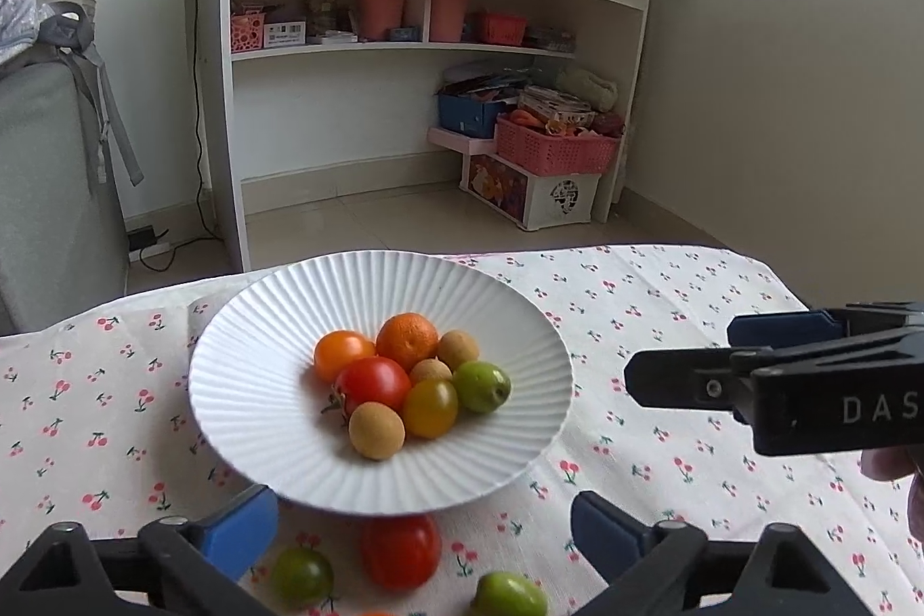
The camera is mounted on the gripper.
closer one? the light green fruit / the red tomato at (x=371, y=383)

light green fruit

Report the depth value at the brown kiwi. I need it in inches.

9.4

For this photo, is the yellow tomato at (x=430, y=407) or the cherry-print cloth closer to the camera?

yellow tomato

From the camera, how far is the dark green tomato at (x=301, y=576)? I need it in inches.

7.8

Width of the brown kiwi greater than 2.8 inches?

no

